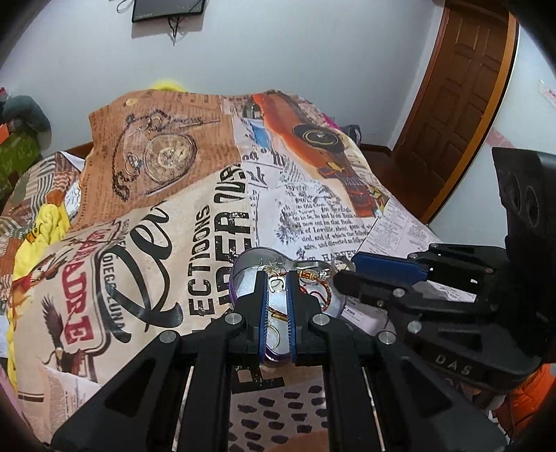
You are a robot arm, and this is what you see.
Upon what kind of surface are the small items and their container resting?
They are resting on a surface covered with a patterned fabric.

distance camera the newspaper-print bedspread seen at <208, 208>
24.7 cm

does the camera sit more than 11 cm from point <307, 370>
True or false?
true

Who's farther from the camera here, point <379, 68> or the spot seen at <239, 267>?
point <379, 68>

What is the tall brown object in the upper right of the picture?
A brown door

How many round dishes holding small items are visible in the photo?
One round dish

How far does the camera sit from point <195, 72>?
94.9 cm

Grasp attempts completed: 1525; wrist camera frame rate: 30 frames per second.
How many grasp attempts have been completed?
A total of 1525 grasp attempts have been completed.

